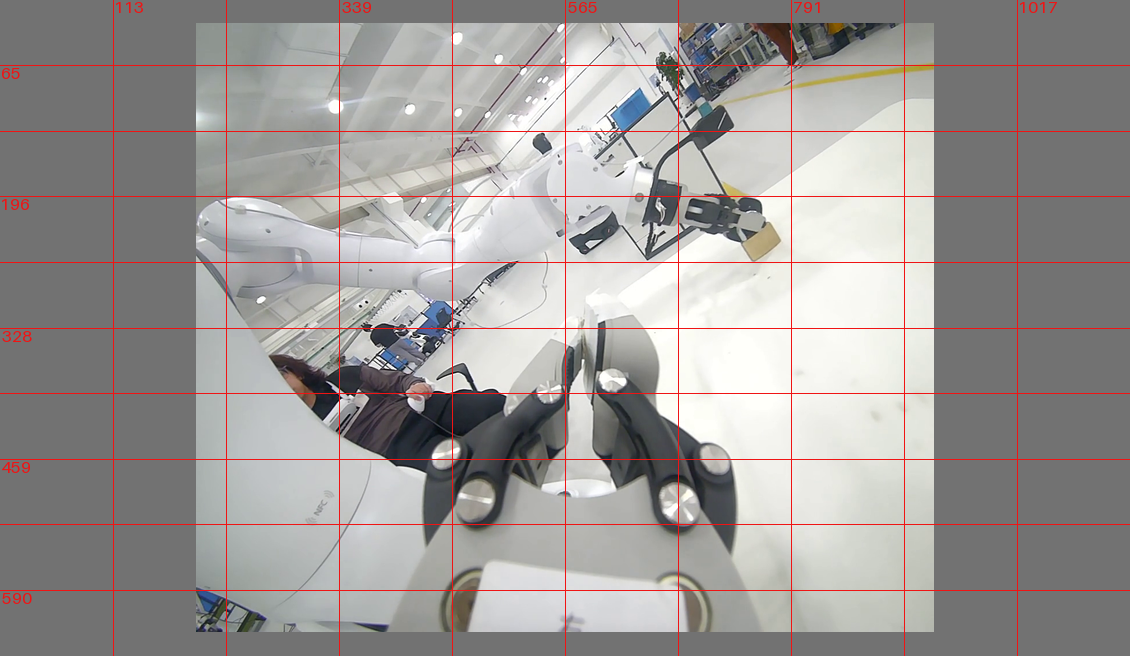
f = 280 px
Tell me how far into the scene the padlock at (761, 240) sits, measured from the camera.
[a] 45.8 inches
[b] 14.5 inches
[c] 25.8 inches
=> [b]
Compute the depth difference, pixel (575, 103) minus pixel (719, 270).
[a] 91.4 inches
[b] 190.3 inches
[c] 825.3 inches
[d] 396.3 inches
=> [b]
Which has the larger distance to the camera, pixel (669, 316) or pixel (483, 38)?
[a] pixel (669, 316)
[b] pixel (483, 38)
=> [b]
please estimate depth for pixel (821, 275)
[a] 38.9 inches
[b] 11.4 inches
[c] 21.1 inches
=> [b]
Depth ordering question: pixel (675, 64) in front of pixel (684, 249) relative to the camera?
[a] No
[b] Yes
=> [a]
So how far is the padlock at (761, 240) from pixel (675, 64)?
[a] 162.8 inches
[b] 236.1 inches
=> [b]
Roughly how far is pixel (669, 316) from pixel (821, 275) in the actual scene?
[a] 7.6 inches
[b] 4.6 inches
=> [a]
